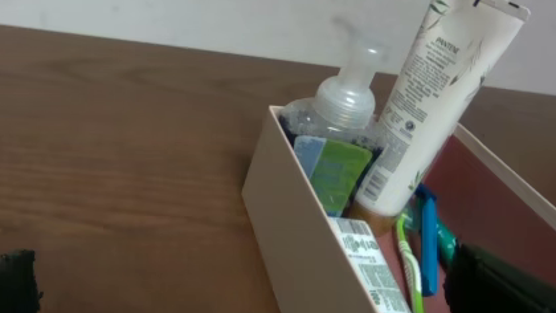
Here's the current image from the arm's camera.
The tube at (473, 21), left of the hand or right of it? Use a full sentence.
Answer:
The side of the gripper that the tube at (473, 21) is on is the right.
What's the z-distance of the tube at (473, 21) from the camera in centimeters? Round it. Use a full sentence.
Answer:
The range from the camera to the tube at (473, 21) is 28 centimetres.
